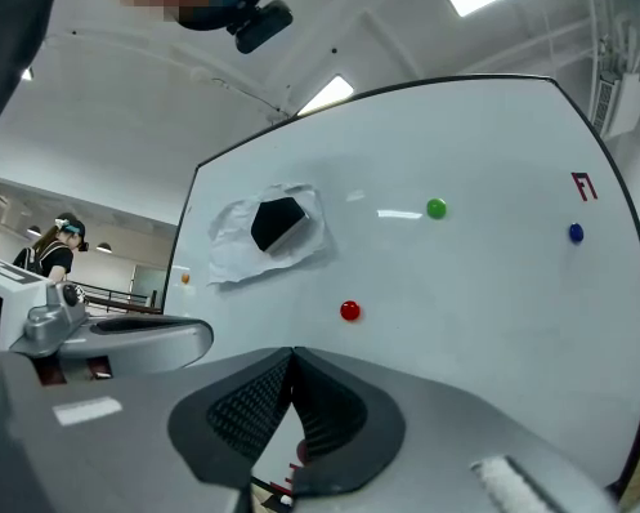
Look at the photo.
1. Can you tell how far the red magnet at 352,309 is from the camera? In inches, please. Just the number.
11.3
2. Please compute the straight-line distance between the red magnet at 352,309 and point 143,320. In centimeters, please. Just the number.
25.6
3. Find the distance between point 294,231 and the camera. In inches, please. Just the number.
14.3
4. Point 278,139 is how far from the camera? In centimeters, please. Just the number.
48.1
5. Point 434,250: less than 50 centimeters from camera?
Yes.
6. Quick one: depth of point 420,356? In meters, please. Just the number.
0.240
